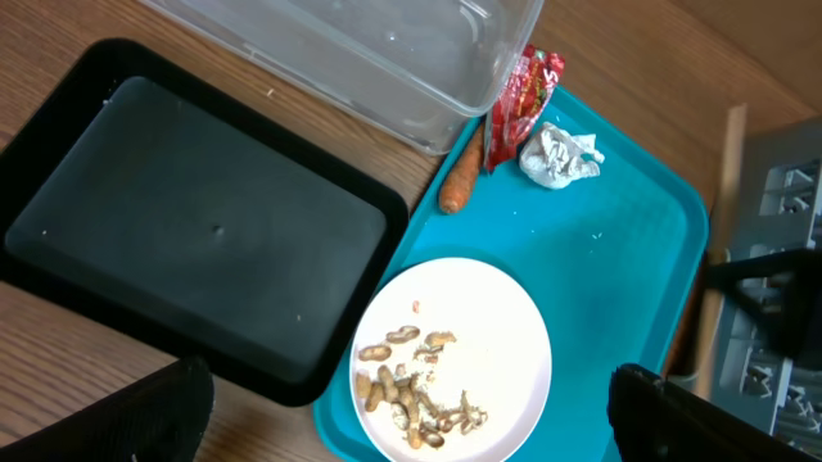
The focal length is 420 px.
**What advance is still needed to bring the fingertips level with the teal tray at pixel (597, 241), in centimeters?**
32.2 centimeters.

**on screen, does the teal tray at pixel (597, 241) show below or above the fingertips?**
Above.

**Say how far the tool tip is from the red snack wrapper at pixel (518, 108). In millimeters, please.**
362 millimeters.

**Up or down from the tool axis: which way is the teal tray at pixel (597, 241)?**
Down.

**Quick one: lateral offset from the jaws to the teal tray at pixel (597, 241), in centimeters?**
Right by 19.7 centimeters.

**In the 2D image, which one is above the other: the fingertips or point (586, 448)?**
The fingertips.

